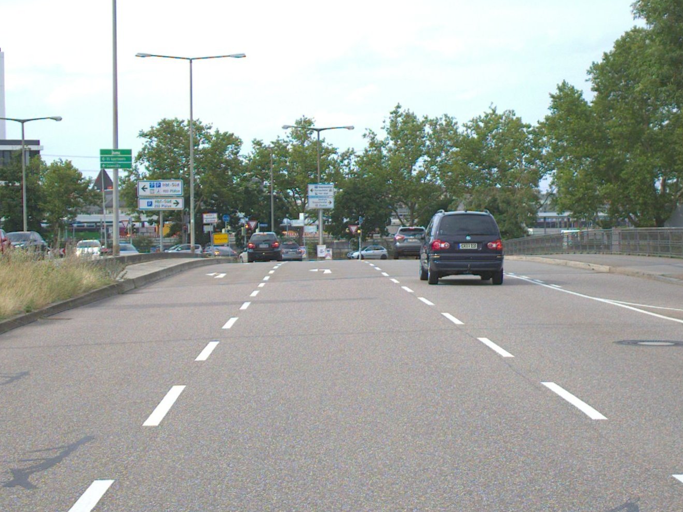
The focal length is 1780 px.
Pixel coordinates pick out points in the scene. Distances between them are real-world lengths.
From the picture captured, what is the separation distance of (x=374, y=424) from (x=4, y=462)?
121 inches

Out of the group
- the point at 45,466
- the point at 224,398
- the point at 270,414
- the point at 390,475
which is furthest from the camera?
the point at 224,398

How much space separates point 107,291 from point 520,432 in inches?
957

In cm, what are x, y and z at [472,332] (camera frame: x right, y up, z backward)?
(174, -101, -2352)

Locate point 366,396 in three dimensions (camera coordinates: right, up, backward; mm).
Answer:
(214, -1206, -15361)

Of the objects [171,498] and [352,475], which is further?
[352,475]

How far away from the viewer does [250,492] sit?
33.0 ft

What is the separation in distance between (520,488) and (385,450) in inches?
75.9

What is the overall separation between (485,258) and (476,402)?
25.7m

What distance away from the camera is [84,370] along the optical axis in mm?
18658

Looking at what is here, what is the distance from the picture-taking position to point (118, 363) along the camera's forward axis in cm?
1939

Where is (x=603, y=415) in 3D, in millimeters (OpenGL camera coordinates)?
(2018, -1215, -13663)

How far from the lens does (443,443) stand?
1214 centimetres

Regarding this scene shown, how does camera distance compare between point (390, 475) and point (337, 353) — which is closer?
point (390, 475)

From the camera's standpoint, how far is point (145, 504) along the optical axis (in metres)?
9.62

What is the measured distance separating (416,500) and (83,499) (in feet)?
5.97

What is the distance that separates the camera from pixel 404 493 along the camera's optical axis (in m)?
9.94

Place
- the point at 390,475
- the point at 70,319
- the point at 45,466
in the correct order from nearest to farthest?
1. the point at 390,475
2. the point at 45,466
3. the point at 70,319

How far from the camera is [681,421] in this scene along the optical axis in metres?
13.3

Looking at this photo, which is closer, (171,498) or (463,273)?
(171,498)

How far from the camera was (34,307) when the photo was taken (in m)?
28.2

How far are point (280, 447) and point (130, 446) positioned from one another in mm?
1017

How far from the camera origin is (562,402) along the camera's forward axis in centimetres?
1459
